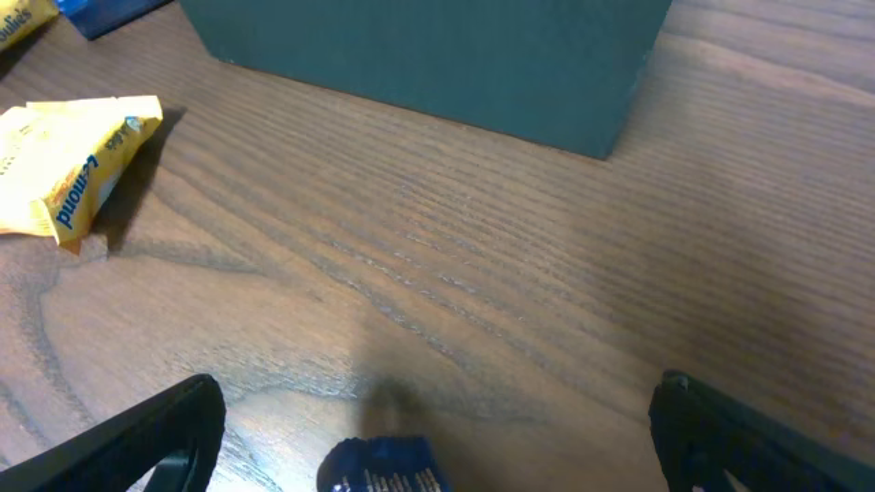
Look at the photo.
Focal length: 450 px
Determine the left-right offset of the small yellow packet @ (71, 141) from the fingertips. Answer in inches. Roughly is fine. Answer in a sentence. The left/right displacement of the small yellow packet @ (71, 141) relative to the tool tip is 6 inches left.
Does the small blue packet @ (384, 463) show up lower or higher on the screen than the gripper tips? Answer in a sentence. The small blue packet @ (384, 463) is lower in the photo.
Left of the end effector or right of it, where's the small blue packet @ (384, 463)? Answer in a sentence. To grasp the small blue packet @ (384, 463), the jaws have to slide left.
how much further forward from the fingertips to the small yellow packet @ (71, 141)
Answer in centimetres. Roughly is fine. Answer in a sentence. The approach depth from the fingertips to the small yellow packet @ (71, 141) is about 10 centimetres.
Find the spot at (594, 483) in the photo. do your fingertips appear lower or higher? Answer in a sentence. The fingertips are higher in the photo.
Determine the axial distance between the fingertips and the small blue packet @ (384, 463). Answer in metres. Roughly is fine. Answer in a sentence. In the gripper's forward direction, the gap from the tips to the small blue packet @ (384, 463) measures 0.01 metres.
